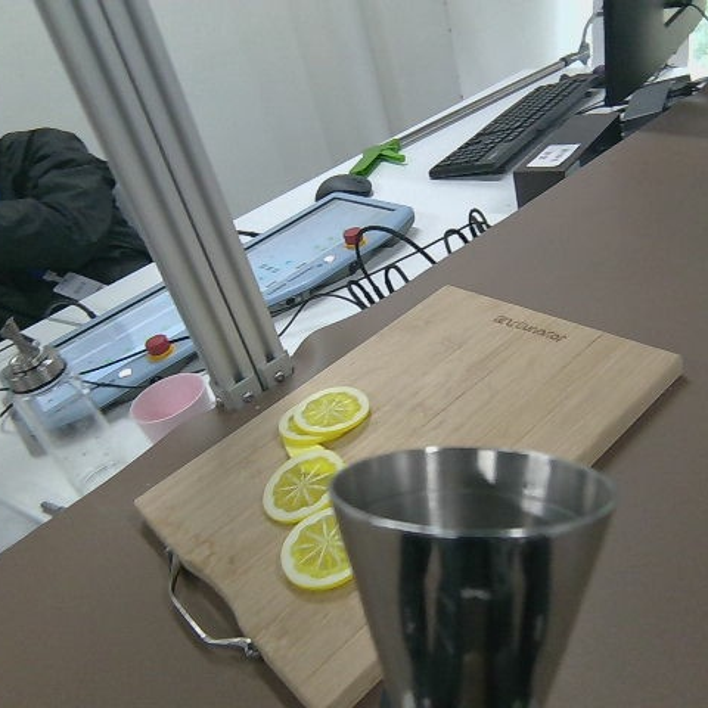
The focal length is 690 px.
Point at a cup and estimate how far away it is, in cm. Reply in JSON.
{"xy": [474, 545], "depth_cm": 9.9}
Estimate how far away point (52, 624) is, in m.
0.440
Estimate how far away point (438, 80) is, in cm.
241.3
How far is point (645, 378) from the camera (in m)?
0.472
